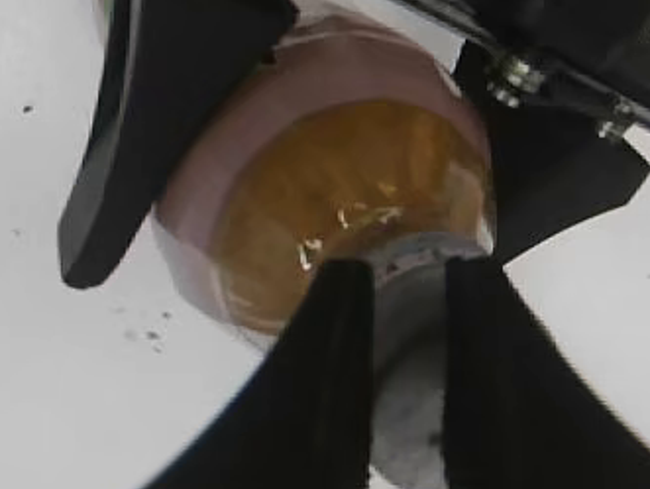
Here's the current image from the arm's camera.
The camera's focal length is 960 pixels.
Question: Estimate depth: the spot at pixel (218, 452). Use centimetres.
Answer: 8.1 centimetres

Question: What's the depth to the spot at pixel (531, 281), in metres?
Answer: 0.393 metres

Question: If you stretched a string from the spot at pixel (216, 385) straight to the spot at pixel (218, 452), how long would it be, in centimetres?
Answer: 30.2 centimetres

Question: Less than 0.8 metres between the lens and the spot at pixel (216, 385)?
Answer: yes

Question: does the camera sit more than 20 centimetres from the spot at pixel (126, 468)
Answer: yes

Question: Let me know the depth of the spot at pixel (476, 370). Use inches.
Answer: 3.6 inches

